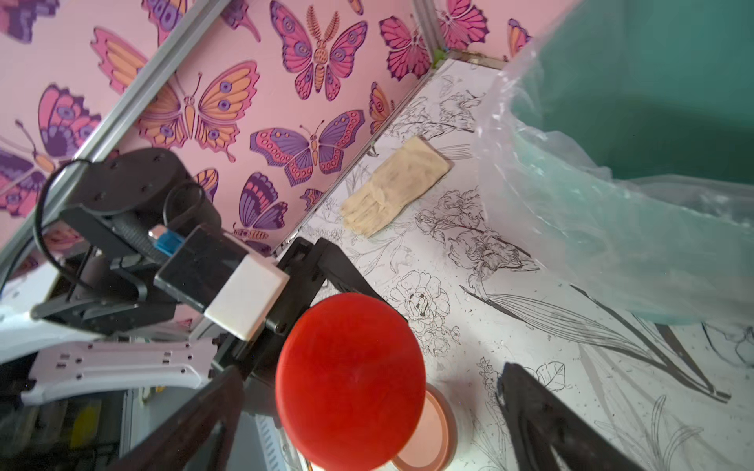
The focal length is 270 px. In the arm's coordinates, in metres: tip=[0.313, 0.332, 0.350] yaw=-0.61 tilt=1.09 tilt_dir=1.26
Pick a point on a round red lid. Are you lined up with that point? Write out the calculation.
Round red lid: at (349, 378)
Spot straight below the gripper: (398, 385)
Offset right in the image ~ -0.017 m
Offset up in the image ~ 0.002 m
Image right, in the arm's axes = (cos(yaw), sin(yaw)) = (cos(-0.61), sin(-0.61)) = (0.820, -0.573)
Image up, in the arm's axes = (-sin(yaw), cos(yaw)) = (0.573, 0.820)
Move = offset right * image right + offset up * image up = -0.017 * (0.820, -0.573) + 0.002 * (0.573, 0.820) = (-0.013, 0.011) m
Target = tip + move = (0.313, 0.332) + (-0.013, 0.011) = (0.300, 0.343) m
Distance to move = sqrt((-0.013)**2 + 0.011**2) = 0.017 m
Lined up (within 0.02 m)? 0.017 < 0.02, so yes
